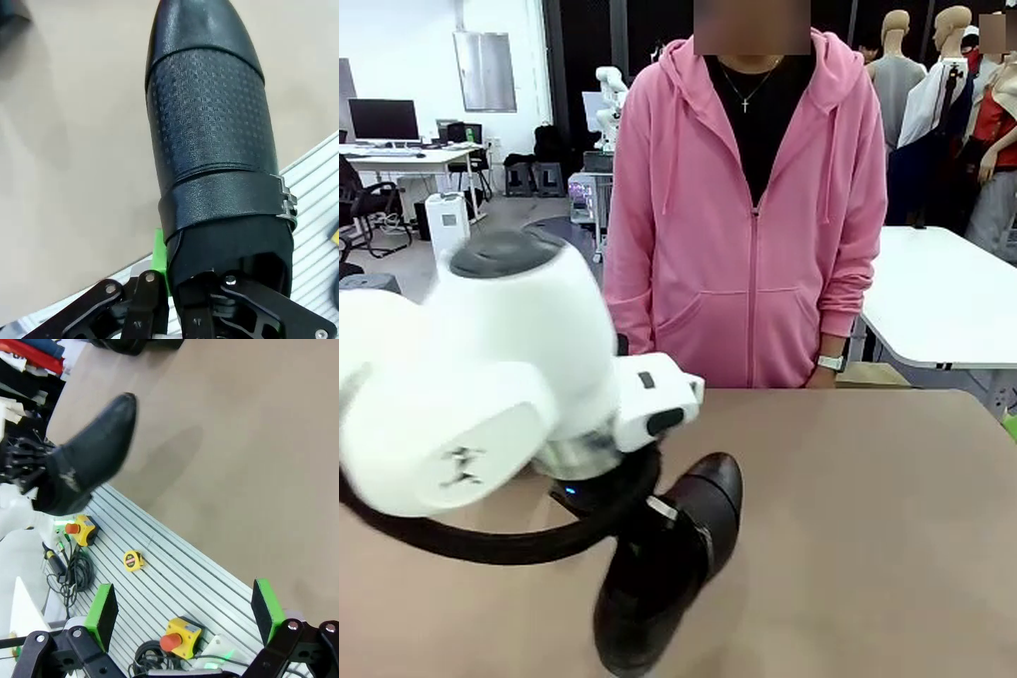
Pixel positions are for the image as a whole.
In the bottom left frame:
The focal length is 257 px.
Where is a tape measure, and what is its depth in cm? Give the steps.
Location: (134, 561)
Edges: (133, 550), (133, 571)
Size in the image = 571 - 550 = 21 px
True size ~ 5.8 cm
Depth = focal length * true size / size in the image = 257 * 5.8 / 21 = 71.0 cm
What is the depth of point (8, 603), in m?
1.718
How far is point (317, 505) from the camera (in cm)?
34.3
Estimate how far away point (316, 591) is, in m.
0.331
